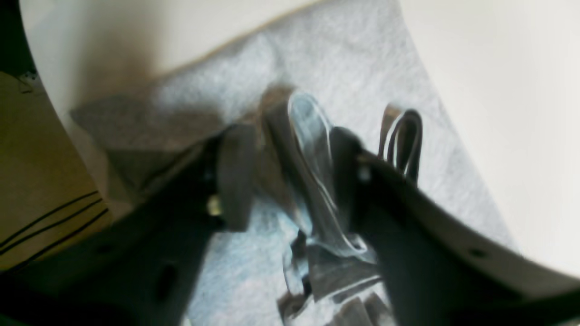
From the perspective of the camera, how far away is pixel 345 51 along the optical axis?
0.599ft

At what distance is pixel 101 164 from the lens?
6.38 inches

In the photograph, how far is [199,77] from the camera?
171 millimetres

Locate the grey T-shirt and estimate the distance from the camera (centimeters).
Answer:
(344, 67), 18.2 centimeters

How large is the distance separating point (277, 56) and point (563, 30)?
253 mm

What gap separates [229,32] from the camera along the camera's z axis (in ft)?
0.606

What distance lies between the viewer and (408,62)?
7.65 inches

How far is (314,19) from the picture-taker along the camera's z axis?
184 millimetres

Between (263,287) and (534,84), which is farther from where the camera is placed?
(534,84)

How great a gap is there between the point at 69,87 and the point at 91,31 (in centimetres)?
4.3

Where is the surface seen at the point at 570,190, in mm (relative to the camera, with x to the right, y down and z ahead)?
(226, 22, 196)

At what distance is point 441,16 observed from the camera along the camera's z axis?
19.9 cm

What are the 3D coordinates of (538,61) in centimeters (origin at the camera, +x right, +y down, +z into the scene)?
(20.7, -8.5, 20.4)

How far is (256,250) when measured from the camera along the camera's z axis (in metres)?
0.143

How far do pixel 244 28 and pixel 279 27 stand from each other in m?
0.026

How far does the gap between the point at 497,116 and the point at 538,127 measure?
37 mm

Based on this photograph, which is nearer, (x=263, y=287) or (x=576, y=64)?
(x=263, y=287)
